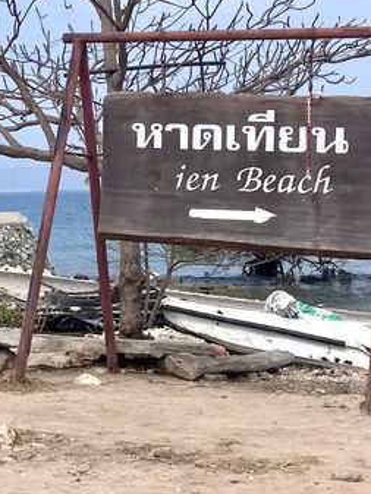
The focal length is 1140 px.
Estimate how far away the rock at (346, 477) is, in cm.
624.6
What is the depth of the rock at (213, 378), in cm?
1004.3
